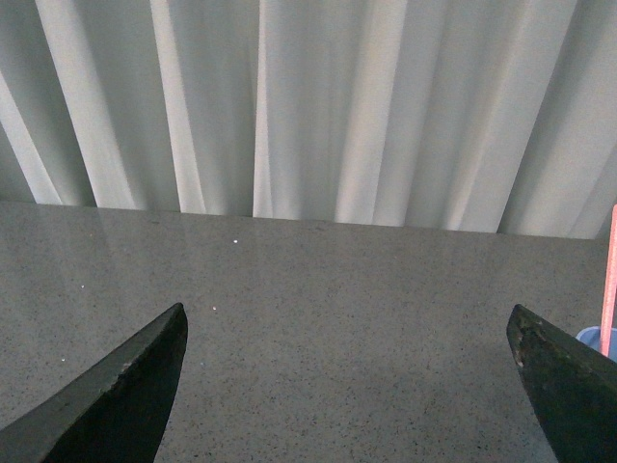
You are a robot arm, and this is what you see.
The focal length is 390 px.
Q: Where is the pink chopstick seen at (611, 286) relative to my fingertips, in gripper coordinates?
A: 232 mm right; 116 mm down; 164 mm forward
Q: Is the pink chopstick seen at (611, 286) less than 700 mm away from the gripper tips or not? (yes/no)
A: yes
